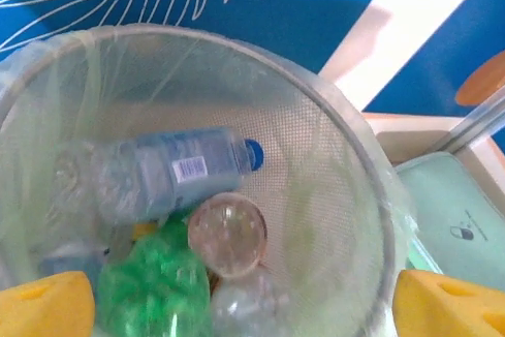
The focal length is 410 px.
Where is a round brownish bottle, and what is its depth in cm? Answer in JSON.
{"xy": [227, 228], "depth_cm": 27.8}
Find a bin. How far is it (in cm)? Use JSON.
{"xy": [359, 205], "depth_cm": 30.3}
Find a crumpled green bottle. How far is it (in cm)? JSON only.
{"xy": [154, 290], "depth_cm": 21.0}
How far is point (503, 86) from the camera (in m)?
0.67
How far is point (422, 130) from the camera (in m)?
0.73
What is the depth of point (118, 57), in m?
0.30
